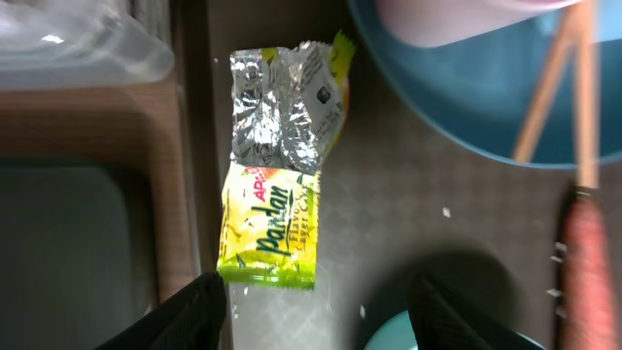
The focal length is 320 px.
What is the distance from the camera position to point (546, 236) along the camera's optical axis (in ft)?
0.66

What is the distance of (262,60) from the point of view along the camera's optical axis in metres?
0.16

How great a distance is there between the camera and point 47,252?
0.581 ft

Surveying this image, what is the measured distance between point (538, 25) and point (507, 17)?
0.09 m

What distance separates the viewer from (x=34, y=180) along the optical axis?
172mm

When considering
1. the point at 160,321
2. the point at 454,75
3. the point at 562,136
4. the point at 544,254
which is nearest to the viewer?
the point at 160,321

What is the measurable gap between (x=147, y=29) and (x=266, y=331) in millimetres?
174

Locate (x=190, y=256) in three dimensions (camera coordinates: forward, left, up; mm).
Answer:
(184, 72, -47)

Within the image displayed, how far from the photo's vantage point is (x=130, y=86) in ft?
0.56

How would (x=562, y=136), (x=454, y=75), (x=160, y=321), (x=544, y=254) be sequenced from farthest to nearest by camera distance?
(x=544, y=254) → (x=454, y=75) → (x=562, y=136) → (x=160, y=321)

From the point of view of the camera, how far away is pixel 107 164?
0.17 metres

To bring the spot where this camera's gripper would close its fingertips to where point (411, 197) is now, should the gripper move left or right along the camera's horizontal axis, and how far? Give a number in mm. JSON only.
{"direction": "right", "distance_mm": 60}

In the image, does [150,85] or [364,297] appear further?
[364,297]

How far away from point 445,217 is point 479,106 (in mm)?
68

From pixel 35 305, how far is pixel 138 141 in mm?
113

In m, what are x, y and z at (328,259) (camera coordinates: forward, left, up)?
(0.191, -0.009, -0.050)

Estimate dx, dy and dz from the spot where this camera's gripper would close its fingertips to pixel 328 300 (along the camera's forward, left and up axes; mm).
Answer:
(99, -10, -43)

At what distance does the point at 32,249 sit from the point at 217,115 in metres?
0.13

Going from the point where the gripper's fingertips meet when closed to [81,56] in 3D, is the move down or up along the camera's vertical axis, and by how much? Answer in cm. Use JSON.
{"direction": "up", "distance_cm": 7.7}

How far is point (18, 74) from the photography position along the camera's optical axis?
0.14 meters

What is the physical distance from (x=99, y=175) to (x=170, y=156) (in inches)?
1.60

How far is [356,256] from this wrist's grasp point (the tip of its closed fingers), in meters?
0.10

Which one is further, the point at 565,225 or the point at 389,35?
the point at 565,225

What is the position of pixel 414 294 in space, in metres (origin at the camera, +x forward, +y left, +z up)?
(0.092, -0.029, -0.035)

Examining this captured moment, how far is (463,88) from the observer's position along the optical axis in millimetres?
180

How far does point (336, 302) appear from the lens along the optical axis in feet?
0.64
